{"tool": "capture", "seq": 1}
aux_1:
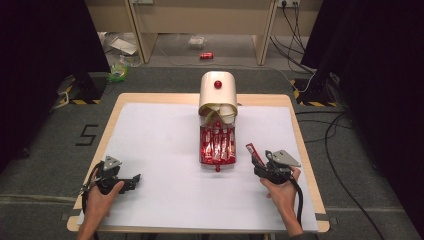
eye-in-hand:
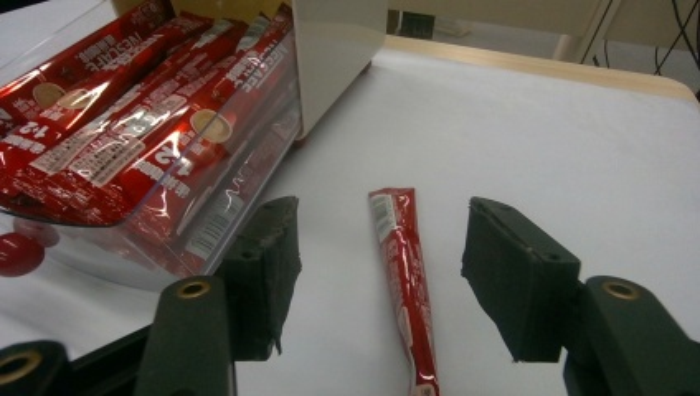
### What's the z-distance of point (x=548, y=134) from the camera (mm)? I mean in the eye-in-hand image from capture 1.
260 mm from the camera.

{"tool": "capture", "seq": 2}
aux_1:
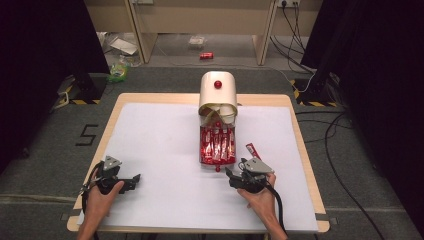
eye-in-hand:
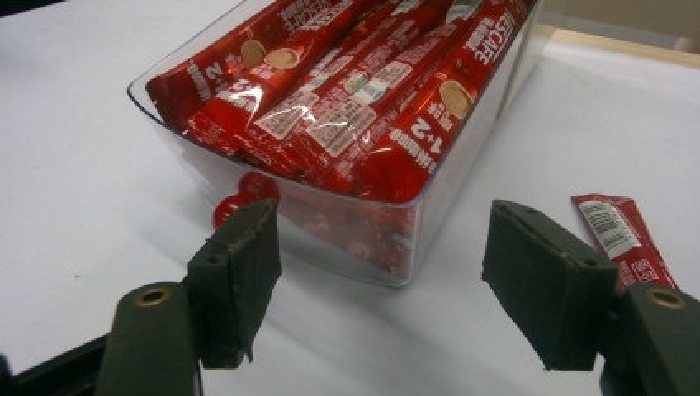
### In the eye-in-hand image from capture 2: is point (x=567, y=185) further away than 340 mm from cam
no

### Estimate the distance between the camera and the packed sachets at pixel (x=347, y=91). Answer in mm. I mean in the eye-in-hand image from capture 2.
Approximately 144 mm.

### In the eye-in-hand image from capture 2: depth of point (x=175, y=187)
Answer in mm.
About 187 mm from the camera.

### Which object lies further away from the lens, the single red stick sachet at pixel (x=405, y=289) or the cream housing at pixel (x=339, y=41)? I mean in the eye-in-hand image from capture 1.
The cream housing is further.

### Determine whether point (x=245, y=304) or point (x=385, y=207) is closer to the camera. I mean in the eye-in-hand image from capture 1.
The nearer one is point (x=245, y=304).

